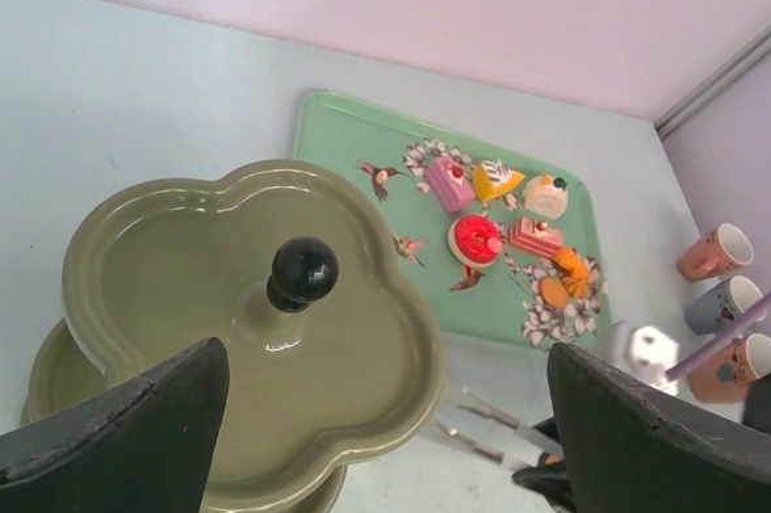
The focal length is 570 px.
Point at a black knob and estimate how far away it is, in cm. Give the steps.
Pixel: (301, 272)
Edges: (272, 267), (335, 284)
Size in pixels = sqrt((335 - 272)^2 + (284 - 267)^2) = 65 px
Actual size ≈ 2.8 cm
Depth = focal length * actual size / size in pixels = 570 * 2.8 / 65 = 24.6 cm
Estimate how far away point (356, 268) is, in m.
0.338
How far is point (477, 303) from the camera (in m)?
0.692
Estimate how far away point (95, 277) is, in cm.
27.0
